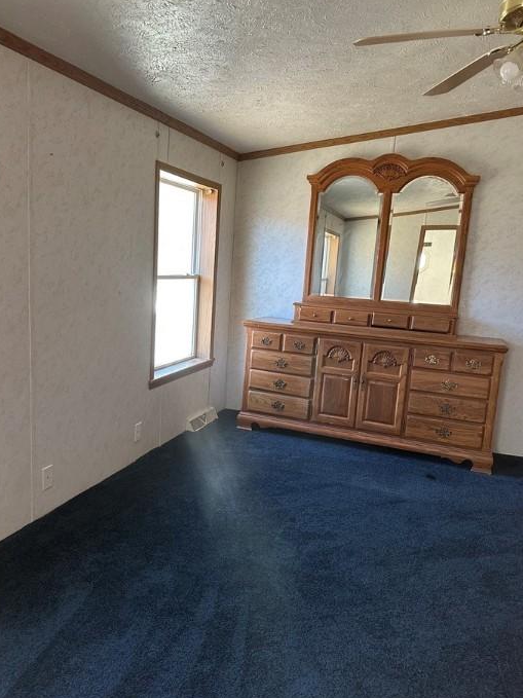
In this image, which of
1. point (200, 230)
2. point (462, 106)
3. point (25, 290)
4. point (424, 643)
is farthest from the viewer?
point (200, 230)

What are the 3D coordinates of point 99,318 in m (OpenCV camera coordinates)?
(-0.96, -0.18, 2.73)

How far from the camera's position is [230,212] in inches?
166

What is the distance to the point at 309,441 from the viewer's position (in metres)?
3.77

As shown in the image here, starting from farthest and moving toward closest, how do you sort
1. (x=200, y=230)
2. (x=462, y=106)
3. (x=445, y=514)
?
(x=200, y=230) → (x=462, y=106) → (x=445, y=514)

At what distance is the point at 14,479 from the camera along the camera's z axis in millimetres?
2245

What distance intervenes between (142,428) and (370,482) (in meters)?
1.60

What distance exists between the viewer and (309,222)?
396 cm

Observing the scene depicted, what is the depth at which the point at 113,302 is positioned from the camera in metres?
2.83

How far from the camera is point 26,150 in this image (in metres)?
2.12

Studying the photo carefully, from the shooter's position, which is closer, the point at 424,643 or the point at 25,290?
the point at 424,643

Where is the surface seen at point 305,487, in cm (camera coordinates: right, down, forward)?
(28, 88, 296)

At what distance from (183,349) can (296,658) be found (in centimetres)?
266

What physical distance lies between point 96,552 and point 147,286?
5.52ft

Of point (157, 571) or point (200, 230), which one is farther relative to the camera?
point (200, 230)

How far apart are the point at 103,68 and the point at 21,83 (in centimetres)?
47

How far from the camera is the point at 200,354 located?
13.5 ft

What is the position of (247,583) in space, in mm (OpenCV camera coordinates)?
(-64, 1029, 2043)

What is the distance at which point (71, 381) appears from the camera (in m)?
2.56

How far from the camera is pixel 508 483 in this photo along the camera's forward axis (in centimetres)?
318

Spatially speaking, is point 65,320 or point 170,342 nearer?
point 65,320

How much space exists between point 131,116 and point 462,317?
278 centimetres

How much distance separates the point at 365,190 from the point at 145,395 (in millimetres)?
2351
